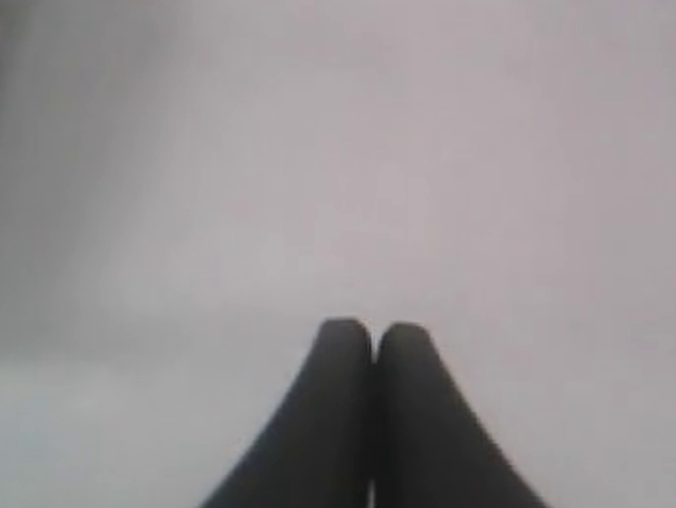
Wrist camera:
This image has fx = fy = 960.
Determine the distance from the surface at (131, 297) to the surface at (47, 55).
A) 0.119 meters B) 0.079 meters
B
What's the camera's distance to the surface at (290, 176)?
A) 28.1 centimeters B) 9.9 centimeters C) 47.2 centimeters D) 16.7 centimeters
A
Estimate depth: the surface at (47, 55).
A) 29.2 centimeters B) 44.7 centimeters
A
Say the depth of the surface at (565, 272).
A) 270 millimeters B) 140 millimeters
A
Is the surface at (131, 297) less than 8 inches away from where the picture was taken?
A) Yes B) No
B
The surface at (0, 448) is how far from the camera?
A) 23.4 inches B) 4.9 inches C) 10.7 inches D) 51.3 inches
C
